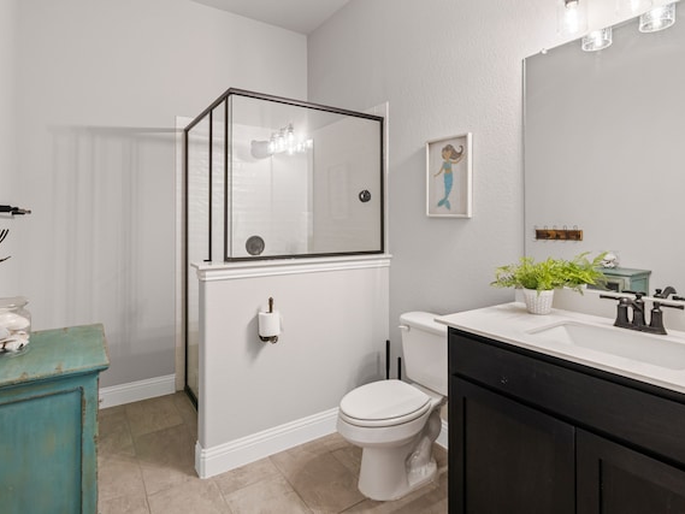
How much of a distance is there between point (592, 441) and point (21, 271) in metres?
3.07

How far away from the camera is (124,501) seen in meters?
1.87

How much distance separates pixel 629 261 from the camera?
1.55 metres

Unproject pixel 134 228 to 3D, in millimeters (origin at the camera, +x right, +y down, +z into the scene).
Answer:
(-1469, -204, 2885)

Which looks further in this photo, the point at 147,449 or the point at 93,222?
the point at 93,222

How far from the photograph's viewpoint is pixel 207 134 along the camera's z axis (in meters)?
2.48

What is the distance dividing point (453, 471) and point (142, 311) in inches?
92.9

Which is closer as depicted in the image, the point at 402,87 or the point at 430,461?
the point at 430,461

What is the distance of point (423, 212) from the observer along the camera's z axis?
2429 millimetres

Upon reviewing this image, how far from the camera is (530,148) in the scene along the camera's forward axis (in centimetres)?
186

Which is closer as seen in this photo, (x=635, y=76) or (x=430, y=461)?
(x=635, y=76)

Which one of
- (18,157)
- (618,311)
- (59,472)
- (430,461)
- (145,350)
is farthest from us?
(145,350)

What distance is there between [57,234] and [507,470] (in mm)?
2854

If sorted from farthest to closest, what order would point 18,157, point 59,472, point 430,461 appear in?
1. point 18,157
2. point 430,461
3. point 59,472

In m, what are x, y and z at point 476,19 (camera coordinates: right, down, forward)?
(0.68, -1.21, 2.09)

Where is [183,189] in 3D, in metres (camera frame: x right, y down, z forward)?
(-1.18, -0.50, 3.04)

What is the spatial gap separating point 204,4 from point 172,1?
0.22 metres

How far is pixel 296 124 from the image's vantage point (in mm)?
2401

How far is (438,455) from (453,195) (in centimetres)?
143

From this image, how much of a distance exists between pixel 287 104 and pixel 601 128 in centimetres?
154

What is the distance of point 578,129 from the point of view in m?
1.69

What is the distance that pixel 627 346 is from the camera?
54.1 inches

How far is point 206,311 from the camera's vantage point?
6.77 feet
